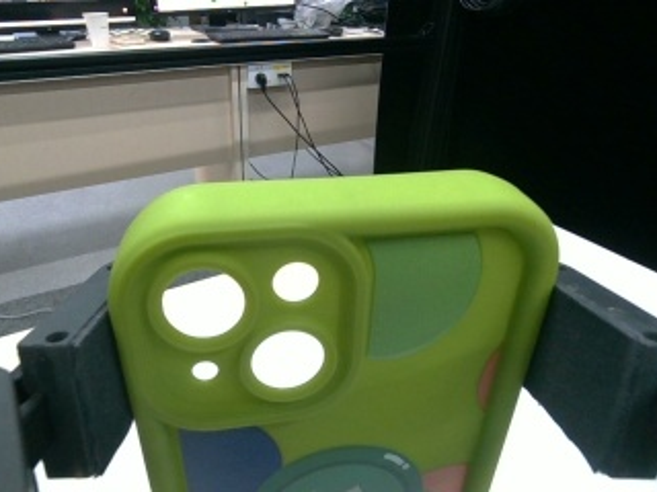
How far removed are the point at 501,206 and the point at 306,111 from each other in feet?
5.747

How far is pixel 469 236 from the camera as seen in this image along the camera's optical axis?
0.077 m

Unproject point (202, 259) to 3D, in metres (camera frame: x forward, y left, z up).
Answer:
(0.069, 0.020, -0.002)

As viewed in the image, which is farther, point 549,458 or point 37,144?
point 37,144

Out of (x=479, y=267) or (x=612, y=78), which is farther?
(x=612, y=78)

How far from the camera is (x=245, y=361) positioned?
7.6 centimetres

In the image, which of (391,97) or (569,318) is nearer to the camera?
(569,318)

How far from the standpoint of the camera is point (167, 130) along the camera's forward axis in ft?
4.964

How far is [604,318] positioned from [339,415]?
48 millimetres

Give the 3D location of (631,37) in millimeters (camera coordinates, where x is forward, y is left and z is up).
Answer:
(979, -630, 436)

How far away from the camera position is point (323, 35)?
1613mm

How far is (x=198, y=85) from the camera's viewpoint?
149.0cm

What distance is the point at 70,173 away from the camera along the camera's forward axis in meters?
1.411

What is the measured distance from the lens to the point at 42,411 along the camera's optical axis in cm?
6.3

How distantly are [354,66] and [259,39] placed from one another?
1.561 ft

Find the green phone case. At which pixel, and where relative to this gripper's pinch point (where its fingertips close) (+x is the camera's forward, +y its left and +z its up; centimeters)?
(341, 339), offset (-3.5, -0.2, -0.9)

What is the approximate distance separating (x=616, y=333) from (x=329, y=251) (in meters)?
0.045

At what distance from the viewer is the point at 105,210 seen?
200.8 cm
